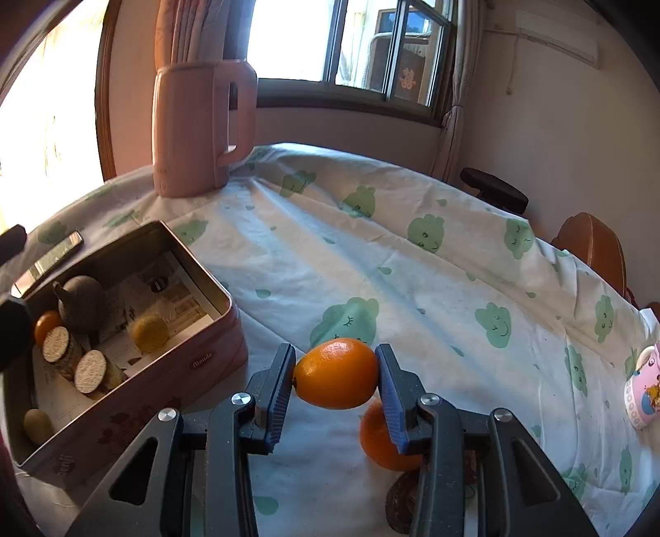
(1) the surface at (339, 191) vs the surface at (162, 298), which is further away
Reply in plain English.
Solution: Comparing the surface at (339, 191) with the surface at (162, 298), the object at greater depth is the surface at (339, 191).
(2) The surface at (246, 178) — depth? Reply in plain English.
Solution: The surface at (246, 178) appears at a camera distance of 14.3 inches.
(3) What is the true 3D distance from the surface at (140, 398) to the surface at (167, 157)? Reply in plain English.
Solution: The 3D distance between the surface at (140, 398) and the surface at (167, 157) comes to 13.8 inches.
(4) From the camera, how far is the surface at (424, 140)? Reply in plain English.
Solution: The surface at (424, 140) is at a depth of 67.8 inches.
